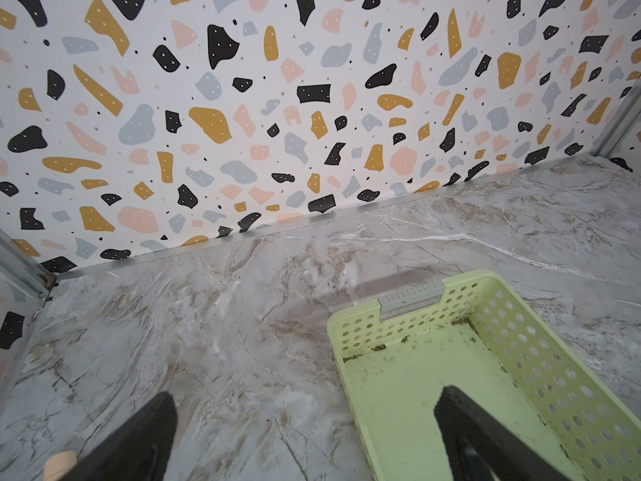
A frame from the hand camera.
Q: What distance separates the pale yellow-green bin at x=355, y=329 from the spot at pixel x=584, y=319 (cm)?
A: 31.5
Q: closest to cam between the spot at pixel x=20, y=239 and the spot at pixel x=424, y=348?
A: spot at pixel x=424, y=348
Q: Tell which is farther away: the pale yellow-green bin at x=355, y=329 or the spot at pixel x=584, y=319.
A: spot at pixel x=584, y=319
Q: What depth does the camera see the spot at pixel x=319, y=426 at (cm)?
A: 29.0
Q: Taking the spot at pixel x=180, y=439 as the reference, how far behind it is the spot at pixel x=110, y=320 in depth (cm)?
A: 10.2
